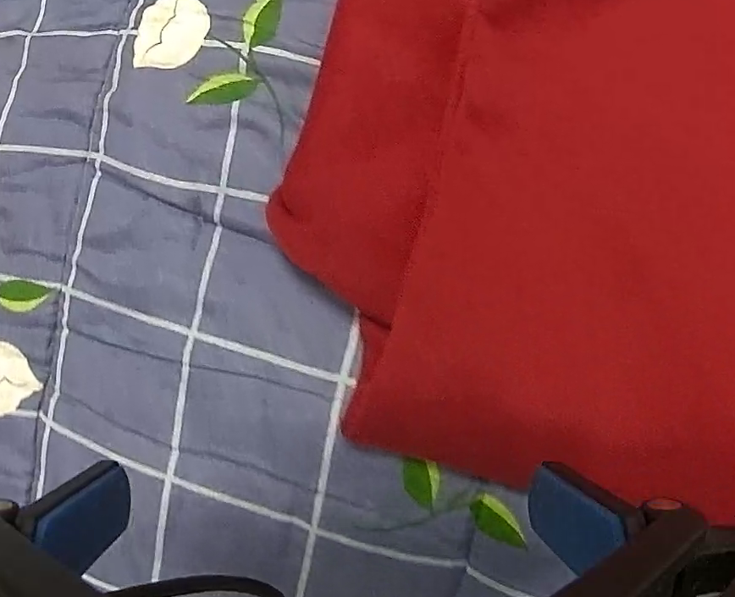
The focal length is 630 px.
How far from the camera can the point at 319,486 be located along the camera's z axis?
0.255 m

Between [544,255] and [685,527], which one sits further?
[544,255]

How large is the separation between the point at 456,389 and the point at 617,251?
8.5cm

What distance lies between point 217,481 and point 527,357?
142 mm

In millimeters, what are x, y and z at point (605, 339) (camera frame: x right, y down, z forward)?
(90, 15, 225)

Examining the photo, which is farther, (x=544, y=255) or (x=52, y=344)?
(x=52, y=344)

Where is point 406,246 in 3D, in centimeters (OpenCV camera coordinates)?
(1.4, -1.9, 22.9)

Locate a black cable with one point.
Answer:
(229, 584)

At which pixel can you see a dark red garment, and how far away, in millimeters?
[689,239], 231 millimeters

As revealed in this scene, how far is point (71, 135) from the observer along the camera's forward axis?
0.280m

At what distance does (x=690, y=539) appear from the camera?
3.26 inches

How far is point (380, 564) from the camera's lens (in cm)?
25.1

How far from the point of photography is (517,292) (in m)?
0.224

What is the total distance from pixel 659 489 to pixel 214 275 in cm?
20.5

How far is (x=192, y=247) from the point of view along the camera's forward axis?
10.57 inches

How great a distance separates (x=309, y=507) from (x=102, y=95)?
0.716ft

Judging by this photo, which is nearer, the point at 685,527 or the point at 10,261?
the point at 685,527

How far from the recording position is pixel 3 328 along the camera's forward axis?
0.913 ft

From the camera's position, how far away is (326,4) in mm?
265

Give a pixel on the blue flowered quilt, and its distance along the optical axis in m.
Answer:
[29, 154], 0.282 m
